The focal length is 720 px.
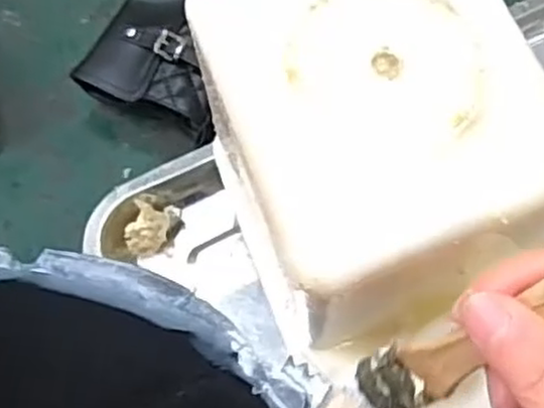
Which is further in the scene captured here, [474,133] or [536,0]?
[536,0]

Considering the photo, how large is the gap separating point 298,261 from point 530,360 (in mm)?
102

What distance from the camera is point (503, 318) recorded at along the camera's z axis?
0.186m

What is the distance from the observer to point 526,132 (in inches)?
10.56

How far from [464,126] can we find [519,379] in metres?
0.118

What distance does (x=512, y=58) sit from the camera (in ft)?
0.933

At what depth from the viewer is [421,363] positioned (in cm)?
21.9

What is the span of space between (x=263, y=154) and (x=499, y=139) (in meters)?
0.091

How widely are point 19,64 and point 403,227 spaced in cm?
41.0

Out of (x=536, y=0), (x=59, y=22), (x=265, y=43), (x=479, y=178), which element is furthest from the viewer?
(x=59, y=22)

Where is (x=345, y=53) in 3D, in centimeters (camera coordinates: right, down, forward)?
(3.0, -6.1, 29.0)

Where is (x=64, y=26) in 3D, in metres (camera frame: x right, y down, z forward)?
(-0.162, -0.141, 0.593)

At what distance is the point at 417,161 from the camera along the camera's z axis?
0.271 m

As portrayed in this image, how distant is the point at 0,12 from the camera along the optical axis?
60.5 cm

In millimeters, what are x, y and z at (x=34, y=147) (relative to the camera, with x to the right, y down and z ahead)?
(-171, -42, 552)

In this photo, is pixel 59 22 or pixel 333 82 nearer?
pixel 333 82

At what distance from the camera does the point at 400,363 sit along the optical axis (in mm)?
223

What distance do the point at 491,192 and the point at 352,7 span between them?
0.321 ft

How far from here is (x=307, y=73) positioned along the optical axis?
28.7 centimetres

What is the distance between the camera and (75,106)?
1.815 ft

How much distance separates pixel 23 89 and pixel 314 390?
1.356 ft

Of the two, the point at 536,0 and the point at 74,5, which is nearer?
the point at 536,0

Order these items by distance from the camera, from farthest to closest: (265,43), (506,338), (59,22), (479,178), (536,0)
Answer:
(59,22), (536,0), (265,43), (479,178), (506,338)
